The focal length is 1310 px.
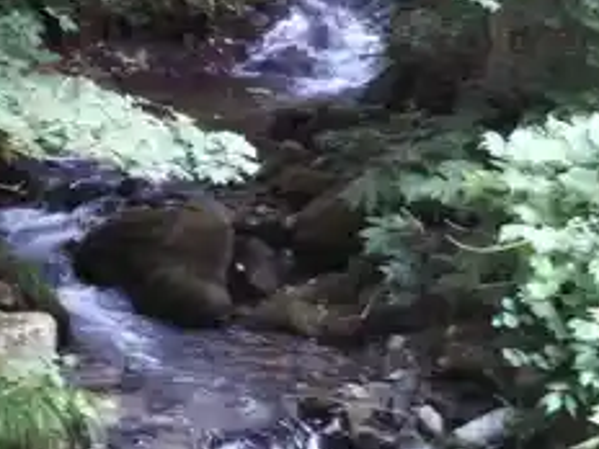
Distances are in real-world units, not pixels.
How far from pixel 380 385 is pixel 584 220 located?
1.29 m

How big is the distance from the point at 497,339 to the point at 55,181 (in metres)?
3.15

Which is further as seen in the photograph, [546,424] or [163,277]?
[163,277]

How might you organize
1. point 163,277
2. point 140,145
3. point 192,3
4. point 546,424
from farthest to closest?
1. point 192,3
2. point 163,277
3. point 546,424
4. point 140,145

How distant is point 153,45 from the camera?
11.2 meters

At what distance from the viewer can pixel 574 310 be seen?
5.56 metres

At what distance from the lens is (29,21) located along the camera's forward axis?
510cm

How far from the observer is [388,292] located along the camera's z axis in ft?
22.3

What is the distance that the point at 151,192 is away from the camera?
318 inches

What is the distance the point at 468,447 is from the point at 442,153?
1727mm

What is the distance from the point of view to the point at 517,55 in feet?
23.7

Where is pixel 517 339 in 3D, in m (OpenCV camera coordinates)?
(0.96, 0.50, 5.97)

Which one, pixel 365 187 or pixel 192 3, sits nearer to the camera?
pixel 365 187

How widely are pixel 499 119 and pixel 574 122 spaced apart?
0.98 metres

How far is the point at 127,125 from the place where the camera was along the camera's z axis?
4448 mm

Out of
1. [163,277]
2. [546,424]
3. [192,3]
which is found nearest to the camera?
[546,424]

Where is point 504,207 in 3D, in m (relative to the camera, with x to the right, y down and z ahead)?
(0.90, -0.08, 5.92)

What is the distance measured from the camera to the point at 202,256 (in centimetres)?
715

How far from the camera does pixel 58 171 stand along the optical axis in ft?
26.8

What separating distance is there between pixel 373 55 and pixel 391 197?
421 cm

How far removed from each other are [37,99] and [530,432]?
2.59m

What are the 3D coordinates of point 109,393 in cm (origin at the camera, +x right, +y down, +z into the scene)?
(-87, 77, 602)
